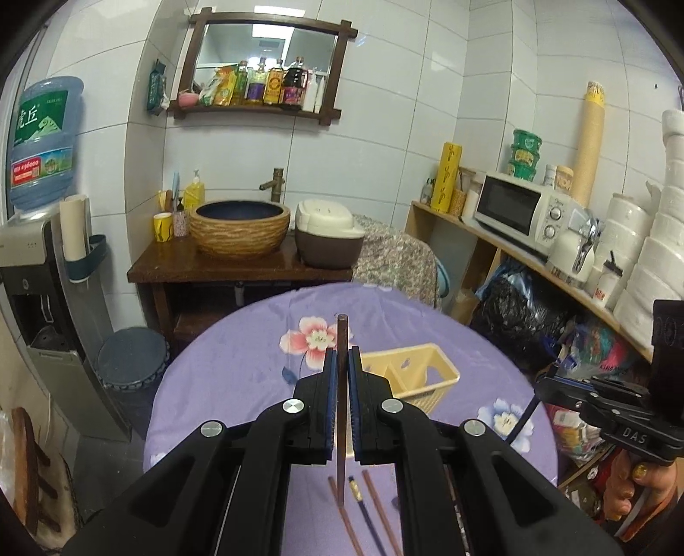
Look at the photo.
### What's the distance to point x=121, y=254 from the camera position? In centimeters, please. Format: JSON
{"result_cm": 67.0}

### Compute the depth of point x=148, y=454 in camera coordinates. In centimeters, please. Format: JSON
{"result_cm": 23.8}

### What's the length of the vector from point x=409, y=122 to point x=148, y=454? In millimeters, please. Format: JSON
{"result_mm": 1557}

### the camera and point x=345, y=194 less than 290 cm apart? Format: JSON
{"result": true}

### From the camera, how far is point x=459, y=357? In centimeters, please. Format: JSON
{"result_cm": 55.9}

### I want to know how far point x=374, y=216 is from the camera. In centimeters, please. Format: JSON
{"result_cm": 138.5}

